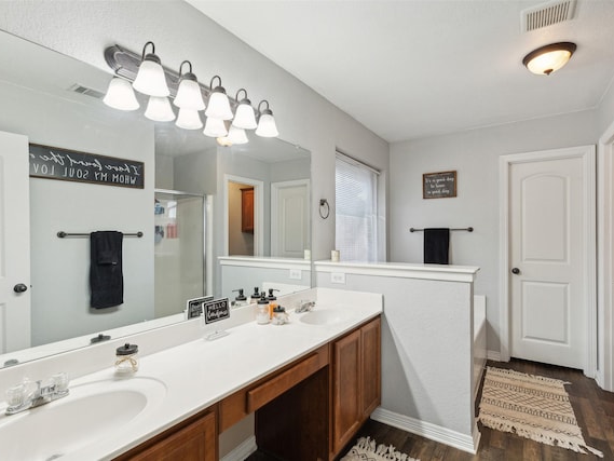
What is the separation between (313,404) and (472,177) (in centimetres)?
284

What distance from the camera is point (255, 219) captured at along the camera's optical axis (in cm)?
203

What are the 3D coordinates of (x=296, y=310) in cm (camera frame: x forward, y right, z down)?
(214, -7, 54)

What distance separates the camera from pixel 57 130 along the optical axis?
1155 millimetres

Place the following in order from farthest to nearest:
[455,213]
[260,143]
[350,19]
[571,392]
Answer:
[455,213] → [571,392] → [260,143] → [350,19]

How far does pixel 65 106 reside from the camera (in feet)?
3.84

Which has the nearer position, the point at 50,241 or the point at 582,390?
the point at 50,241

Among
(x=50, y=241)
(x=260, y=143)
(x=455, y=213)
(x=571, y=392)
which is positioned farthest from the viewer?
(x=455, y=213)

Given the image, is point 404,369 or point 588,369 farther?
point 588,369

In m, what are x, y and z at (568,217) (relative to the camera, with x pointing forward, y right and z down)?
(2.94, 2.51, -0.12)

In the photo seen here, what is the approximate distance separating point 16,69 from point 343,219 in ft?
7.94

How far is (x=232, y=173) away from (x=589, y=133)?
10.6ft

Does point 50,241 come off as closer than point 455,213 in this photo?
Yes

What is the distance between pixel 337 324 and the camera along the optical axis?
6.18 feet

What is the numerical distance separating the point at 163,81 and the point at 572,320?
12.5 feet

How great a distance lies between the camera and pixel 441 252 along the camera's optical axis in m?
3.44

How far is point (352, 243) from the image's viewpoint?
323cm

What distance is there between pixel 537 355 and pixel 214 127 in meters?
3.63

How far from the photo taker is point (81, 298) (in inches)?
48.5

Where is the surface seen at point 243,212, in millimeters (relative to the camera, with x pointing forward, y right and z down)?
(1935, -384, -112)

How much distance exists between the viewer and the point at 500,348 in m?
3.20

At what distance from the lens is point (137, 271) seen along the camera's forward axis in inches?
55.0

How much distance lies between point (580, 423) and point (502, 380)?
0.66 meters
